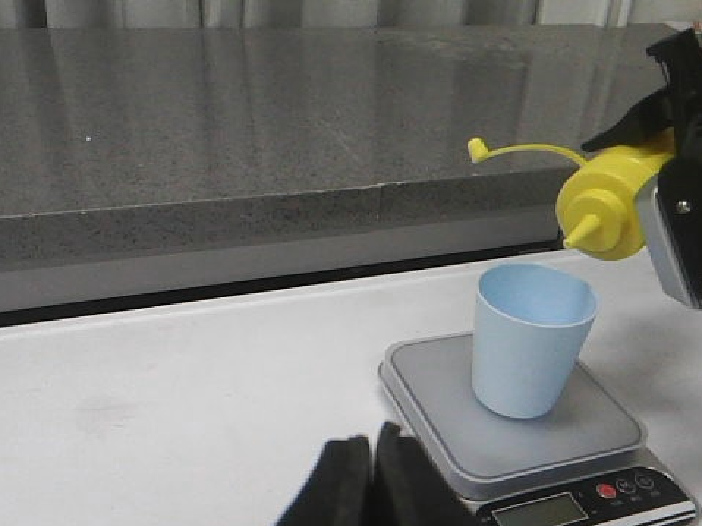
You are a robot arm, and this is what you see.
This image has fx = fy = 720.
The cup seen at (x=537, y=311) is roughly 0.07m across.
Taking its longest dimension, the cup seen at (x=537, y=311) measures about 0.10m.
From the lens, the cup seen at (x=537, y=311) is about 0.48m away.
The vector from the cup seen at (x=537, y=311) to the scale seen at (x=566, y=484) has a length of 0.11m.
